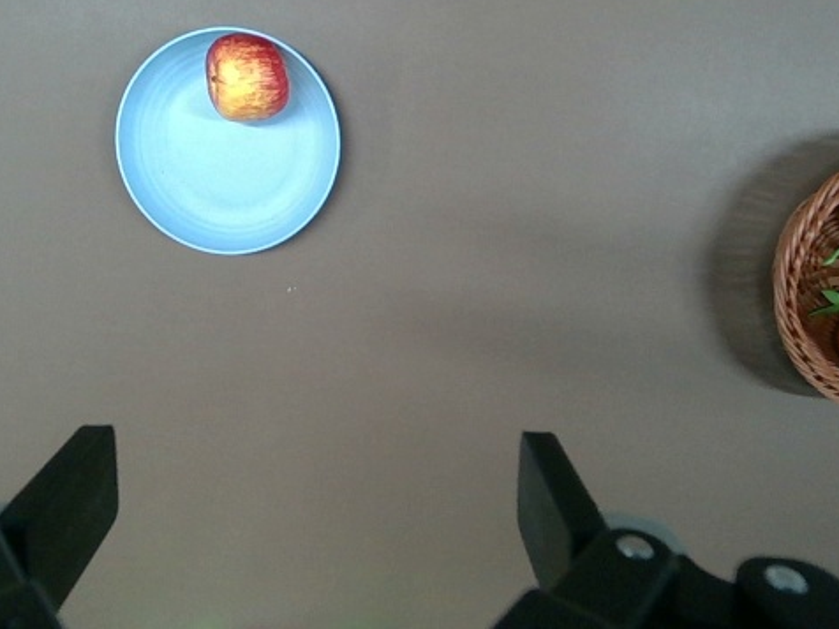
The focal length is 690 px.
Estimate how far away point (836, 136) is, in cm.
60.7
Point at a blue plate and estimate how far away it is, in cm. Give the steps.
Location: (207, 180)
Edge pixels: (229, 27), (229, 254)
Size in pixels = 254 - 27 = 227 px
Real size: about 19.8 cm
Depth = focal length * real size / size in pixels = 690 * 19.8 / 227 = 60.2 cm
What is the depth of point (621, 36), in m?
0.601
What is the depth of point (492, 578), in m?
0.680
